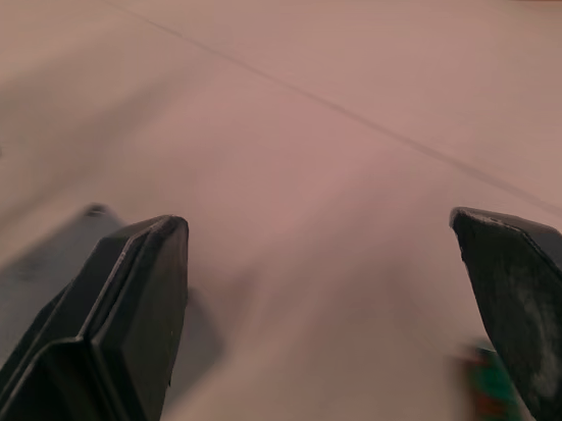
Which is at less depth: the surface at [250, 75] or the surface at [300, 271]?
The surface at [300, 271] is closest.
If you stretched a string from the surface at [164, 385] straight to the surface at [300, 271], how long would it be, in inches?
About 4.6 inches apart.
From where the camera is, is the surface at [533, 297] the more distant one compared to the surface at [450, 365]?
No.
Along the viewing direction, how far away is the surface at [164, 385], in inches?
It's about 2.8 inches away.
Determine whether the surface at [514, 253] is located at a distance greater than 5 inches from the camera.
No.
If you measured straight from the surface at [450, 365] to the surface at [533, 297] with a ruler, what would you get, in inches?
About 3.4 inches apart.
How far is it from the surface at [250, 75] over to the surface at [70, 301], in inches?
Close to 11.9 inches.
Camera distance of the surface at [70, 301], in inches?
I'd estimate 2.4 inches.
